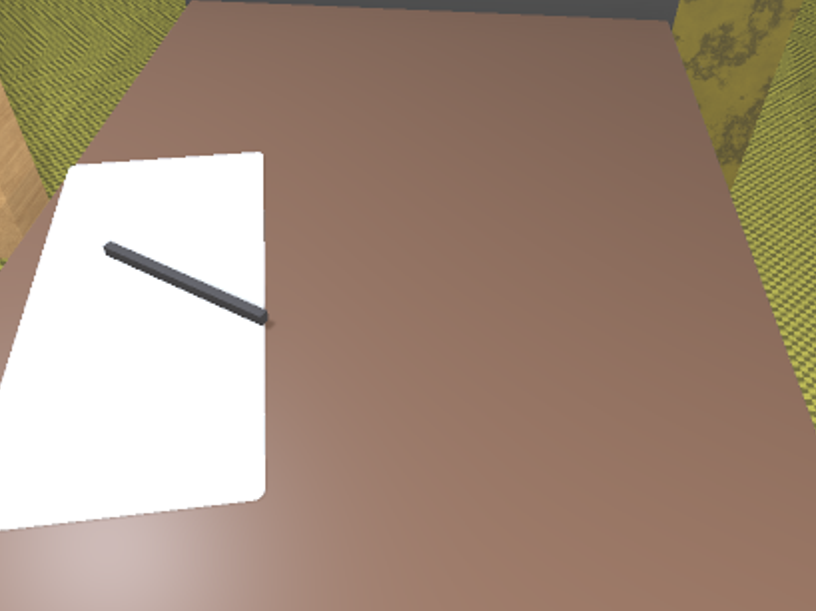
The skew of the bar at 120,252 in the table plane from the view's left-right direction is 30°.
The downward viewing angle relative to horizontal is 45°.
